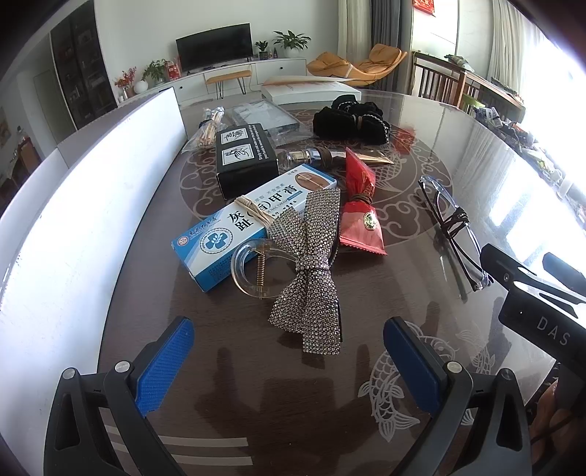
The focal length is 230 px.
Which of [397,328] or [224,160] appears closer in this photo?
[397,328]

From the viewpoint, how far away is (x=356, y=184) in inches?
7.19

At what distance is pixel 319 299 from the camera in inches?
3.93

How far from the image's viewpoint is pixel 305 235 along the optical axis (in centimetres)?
11.1

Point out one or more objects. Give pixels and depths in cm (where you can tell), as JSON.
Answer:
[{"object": "blue-and-white medicine carton", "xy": [238, 227], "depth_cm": 15.5}, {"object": "black rectangular box", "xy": [244, 158], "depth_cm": 19.2}, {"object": "dark glossy patterned table", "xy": [234, 370], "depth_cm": 12.1}, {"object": "clear plastic packet", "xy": [266, 117]}, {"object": "rhinestone-covered silver bow hair clip", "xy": [307, 271], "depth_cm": 10.3}, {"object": "metal-capped gold tube", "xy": [330, 156], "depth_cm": 21.3}]

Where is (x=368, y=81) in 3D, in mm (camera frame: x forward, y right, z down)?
(1518, 748, -1571)

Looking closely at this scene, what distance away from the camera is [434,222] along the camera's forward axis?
7.19 inches

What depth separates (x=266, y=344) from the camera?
0.131m

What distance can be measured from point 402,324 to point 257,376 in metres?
0.086

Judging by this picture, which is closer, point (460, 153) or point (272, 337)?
point (272, 337)

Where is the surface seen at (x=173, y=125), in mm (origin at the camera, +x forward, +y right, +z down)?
(258, -163, -185)

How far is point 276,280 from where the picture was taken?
15.7cm

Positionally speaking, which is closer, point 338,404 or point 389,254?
point 338,404

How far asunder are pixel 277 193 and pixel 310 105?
0.318 m

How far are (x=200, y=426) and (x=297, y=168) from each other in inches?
8.47

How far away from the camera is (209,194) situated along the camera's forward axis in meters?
0.217

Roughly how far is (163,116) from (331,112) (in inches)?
8.84

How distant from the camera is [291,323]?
11.0 cm
